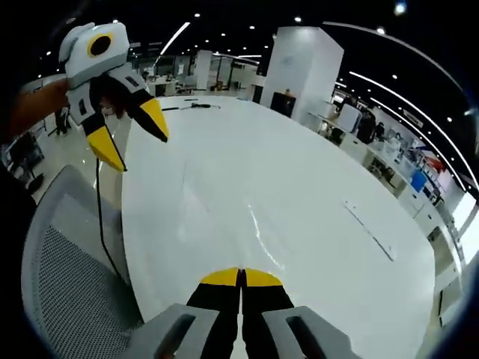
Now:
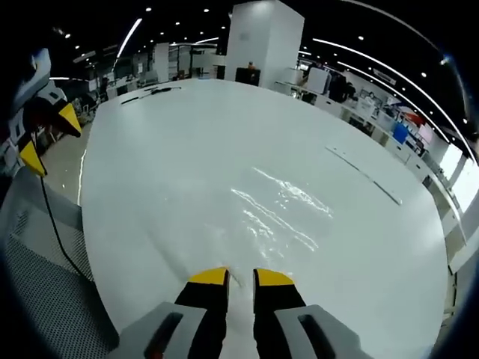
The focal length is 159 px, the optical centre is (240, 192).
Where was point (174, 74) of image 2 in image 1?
[213, 83]
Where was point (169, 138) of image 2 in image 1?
[206, 167]
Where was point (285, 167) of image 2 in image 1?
[298, 216]
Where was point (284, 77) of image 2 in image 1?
[318, 109]
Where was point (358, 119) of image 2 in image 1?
[382, 161]
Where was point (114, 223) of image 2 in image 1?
[154, 235]
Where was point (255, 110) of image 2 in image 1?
[284, 149]
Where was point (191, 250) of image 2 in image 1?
[215, 270]
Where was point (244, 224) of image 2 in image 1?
[256, 259]
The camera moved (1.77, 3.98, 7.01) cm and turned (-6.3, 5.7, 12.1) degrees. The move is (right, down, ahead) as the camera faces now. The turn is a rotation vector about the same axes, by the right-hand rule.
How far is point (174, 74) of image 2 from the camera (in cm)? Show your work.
In image 1: (213, 83)
Lens distortion: too large to triangulate
Depth ≈ 409.0 cm
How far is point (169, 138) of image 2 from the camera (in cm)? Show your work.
In image 1: (206, 167)
Lens distortion: too large to triangulate
Depth ≈ 34.4 cm
